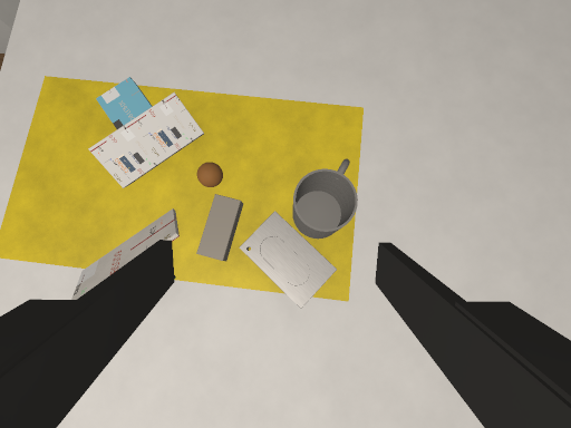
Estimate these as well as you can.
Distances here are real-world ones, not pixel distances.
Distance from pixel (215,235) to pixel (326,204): 17.8 centimetres
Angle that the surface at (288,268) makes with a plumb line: 90°
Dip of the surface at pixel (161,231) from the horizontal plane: 48°
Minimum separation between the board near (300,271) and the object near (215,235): 1.6 centimetres
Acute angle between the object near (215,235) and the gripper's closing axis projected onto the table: 76°
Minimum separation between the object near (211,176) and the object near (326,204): 12.0 centimetres
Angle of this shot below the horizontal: 80°
